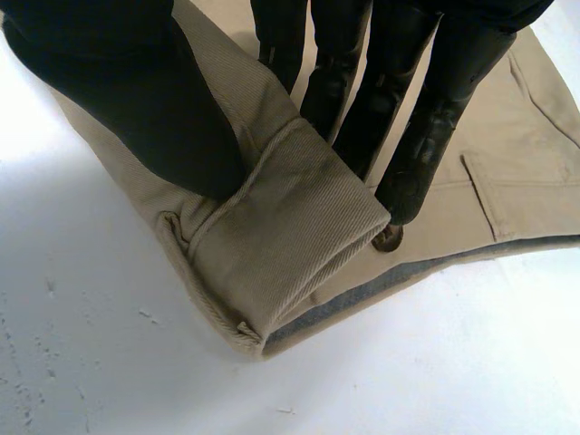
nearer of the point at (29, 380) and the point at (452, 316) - The point at (29, 380).
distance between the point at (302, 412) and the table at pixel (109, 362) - 75 millimetres.
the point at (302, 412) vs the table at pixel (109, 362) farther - The point at (302, 412).
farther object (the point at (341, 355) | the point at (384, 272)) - The point at (384, 272).
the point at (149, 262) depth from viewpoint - 133 millimetres.
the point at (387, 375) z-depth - 163 millimetres.
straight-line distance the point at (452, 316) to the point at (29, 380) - 189 millimetres.
